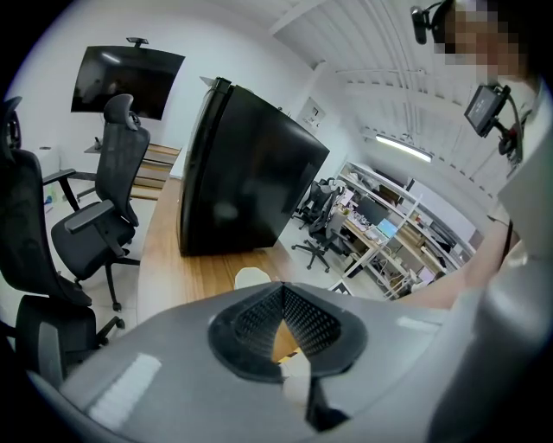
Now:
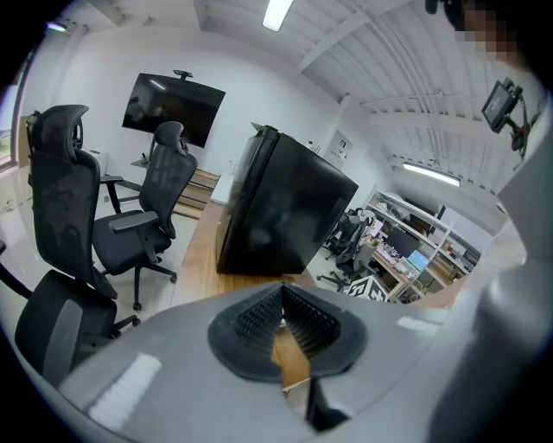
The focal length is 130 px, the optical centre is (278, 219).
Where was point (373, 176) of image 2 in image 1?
[345, 146]
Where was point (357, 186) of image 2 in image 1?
[327, 151]
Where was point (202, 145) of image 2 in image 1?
[159, 118]
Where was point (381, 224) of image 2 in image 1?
[352, 194]
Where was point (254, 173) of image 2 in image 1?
[205, 136]
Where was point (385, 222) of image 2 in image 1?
[356, 192]
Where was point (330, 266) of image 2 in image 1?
[304, 235]
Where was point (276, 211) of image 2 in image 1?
[239, 181]
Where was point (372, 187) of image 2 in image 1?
[344, 157]
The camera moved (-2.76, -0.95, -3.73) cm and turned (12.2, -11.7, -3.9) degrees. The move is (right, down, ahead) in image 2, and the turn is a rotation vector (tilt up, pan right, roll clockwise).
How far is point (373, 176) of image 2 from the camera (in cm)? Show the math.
In image 1: (345, 146)
Lens distortion: too large to triangulate
Depth ~ 269.1 cm
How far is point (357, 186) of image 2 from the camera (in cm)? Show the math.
In image 1: (327, 151)
Lens distortion: too large to triangulate
Depth ~ 42.9 cm
